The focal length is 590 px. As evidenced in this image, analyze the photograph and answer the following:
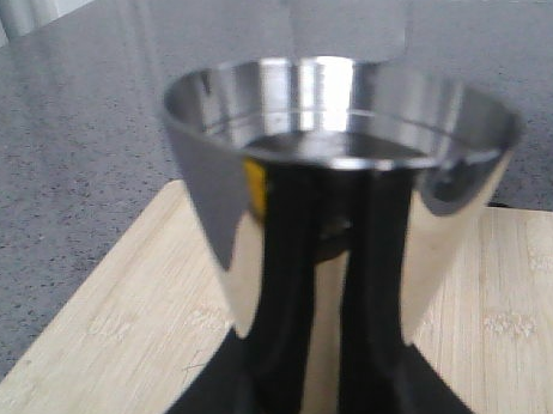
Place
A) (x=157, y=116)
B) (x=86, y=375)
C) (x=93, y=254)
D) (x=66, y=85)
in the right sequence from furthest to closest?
(x=66, y=85)
(x=157, y=116)
(x=93, y=254)
(x=86, y=375)

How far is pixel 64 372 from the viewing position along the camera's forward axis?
23.6cm

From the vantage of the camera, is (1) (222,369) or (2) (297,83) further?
(2) (297,83)

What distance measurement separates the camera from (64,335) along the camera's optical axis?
0.254 meters

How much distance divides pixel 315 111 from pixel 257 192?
0.164 feet

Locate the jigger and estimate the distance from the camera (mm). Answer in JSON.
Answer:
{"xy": [335, 221], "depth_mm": 61}

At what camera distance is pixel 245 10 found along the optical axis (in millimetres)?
700

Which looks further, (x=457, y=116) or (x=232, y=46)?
(x=232, y=46)

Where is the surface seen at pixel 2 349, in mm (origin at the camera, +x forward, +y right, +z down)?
(275, -120, 63)

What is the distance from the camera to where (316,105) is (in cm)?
10.8

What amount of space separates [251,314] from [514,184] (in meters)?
0.311

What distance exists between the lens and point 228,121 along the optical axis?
0.101 m

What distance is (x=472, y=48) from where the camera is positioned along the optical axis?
545mm

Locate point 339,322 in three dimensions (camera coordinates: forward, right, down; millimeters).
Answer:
(72, 8, 14)

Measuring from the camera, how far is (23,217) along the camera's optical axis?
0.363 meters

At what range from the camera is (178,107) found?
0.089 m

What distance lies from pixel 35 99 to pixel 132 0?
302mm

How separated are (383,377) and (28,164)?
387 mm
